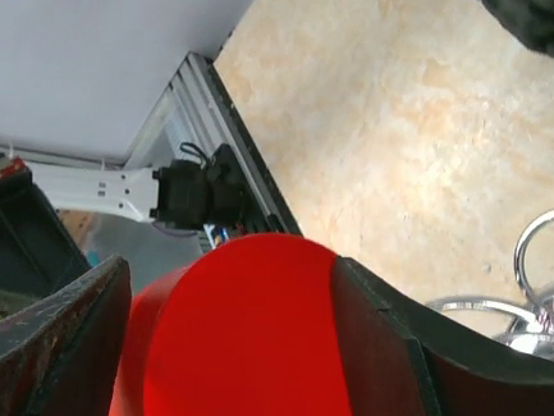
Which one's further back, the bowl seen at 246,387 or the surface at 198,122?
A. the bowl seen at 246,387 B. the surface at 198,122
B. the surface at 198,122
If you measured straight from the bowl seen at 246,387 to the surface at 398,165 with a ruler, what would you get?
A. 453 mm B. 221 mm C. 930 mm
A. 453 mm
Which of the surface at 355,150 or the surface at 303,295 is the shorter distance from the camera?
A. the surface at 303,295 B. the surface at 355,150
A. the surface at 303,295
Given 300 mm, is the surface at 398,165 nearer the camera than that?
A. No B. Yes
A. No
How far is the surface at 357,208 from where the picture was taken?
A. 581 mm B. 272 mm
A. 581 mm
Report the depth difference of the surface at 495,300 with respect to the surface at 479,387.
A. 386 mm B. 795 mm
A. 386 mm
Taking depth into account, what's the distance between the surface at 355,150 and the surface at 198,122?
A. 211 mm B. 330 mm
B. 330 mm
